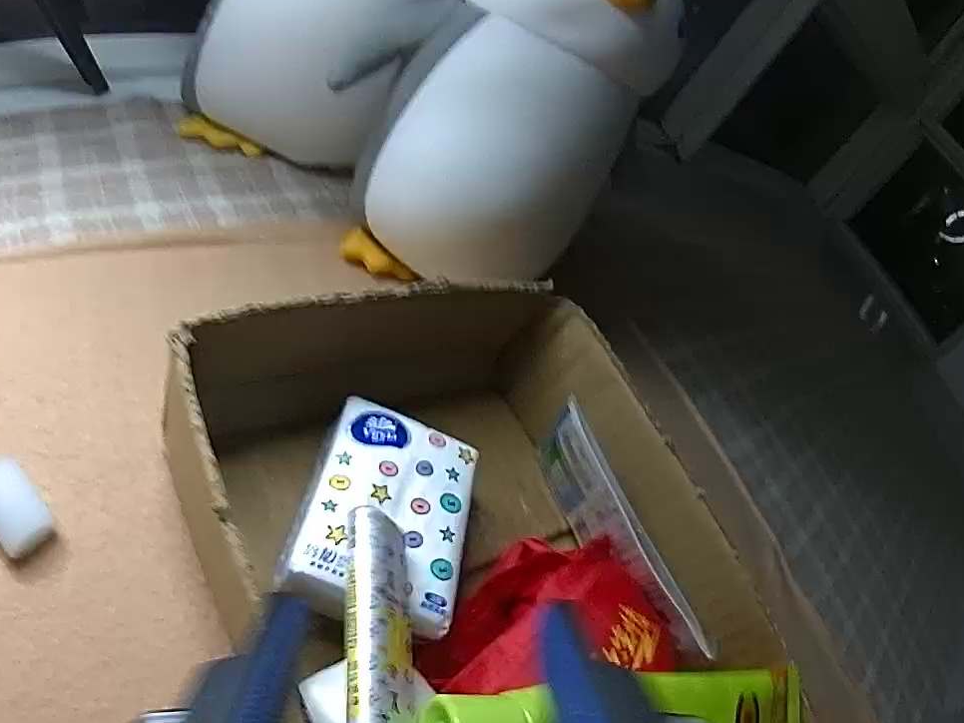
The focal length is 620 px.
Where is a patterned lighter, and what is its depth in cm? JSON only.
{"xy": [377, 646], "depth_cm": 15.6}
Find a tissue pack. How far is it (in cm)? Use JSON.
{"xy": [390, 506], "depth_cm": 19.8}
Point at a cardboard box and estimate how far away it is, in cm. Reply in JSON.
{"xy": [196, 426], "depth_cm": 15.2}
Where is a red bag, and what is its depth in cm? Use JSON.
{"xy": [506, 627], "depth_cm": 20.2}
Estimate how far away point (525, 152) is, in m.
0.244
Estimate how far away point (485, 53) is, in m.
0.223
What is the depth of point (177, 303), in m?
0.251
